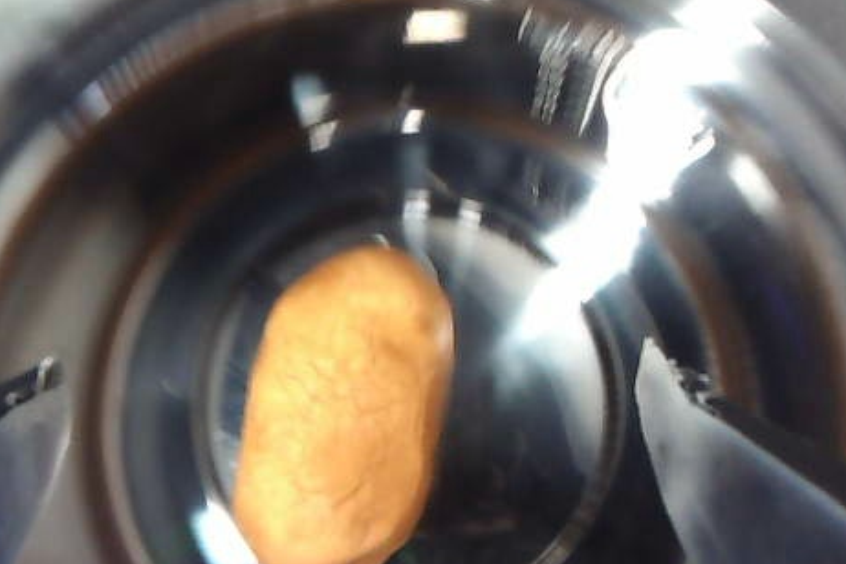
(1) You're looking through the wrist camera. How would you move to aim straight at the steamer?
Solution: right: 5.5 centimetres, down: 8.7 centimetres
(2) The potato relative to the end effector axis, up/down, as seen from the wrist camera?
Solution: down: 4.2 centimetres
